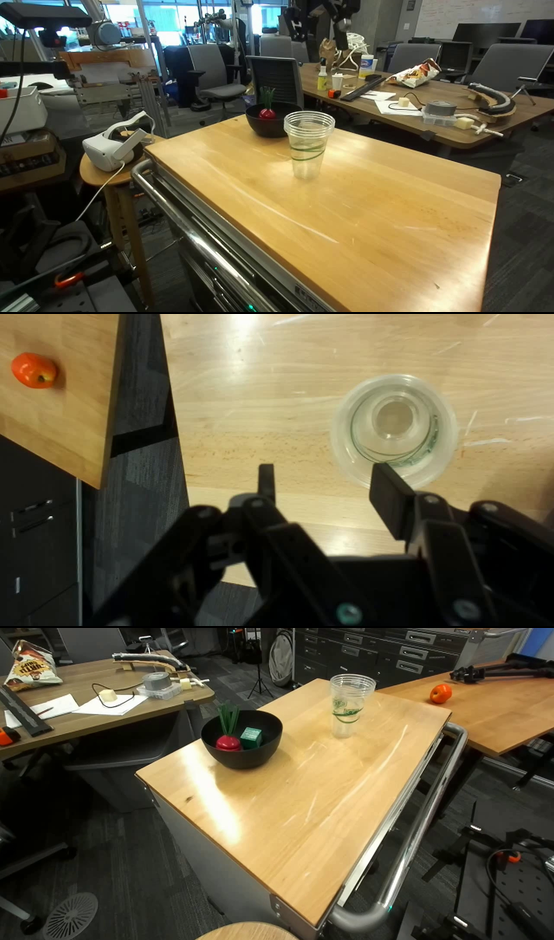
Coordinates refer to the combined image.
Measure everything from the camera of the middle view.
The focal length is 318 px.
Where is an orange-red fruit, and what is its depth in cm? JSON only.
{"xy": [33, 370], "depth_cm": 68.4}
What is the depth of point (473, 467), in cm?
35.1
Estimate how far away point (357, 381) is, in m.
0.368
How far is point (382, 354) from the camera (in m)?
0.350
